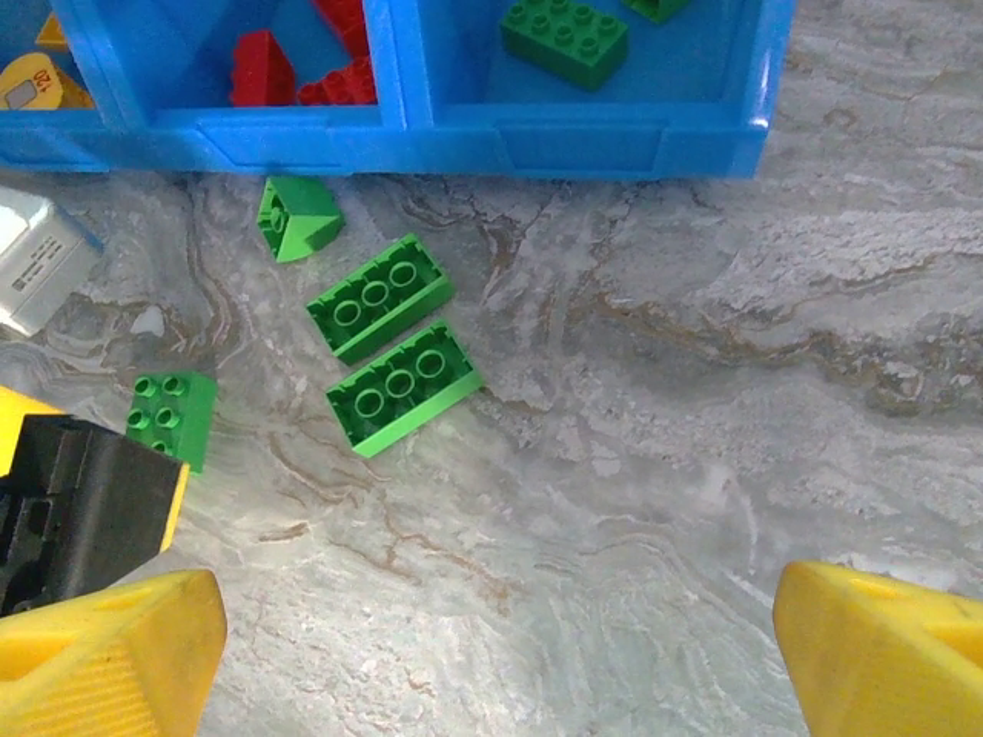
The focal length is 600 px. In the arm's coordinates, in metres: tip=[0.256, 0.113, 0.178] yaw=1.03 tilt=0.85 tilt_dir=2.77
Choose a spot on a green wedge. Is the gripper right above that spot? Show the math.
Green wedge: at (298, 214)
Where the gripper would land: (576, 609)
Offset right in the image ≈ -0.124 m
Offset up in the image ≈ 0.185 m
Image right, in the arm's axes = (cos(yaw), sin(yaw)) = (cos(1.03), sin(1.03)) = (0.515, 0.857)
Image up, in the arm's axes = (-sin(yaw), cos(yaw)) = (-0.857, 0.515)
Move = offset right × image right + offset up × image up = -0.124 × (0.515, 0.857) + 0.185 × (-0.857, 0.515) = (-0.222, -0.011) m
Target = tip + move = (0.256, 0.113) + (-0.222, -0.011) = (0.034, 0.102) m
Length of the move = √((-0.222)² + (-0.011)²) = 0.222 m
Lined up (within 0.02 m)? 0.222 ≥ 0.02, so no
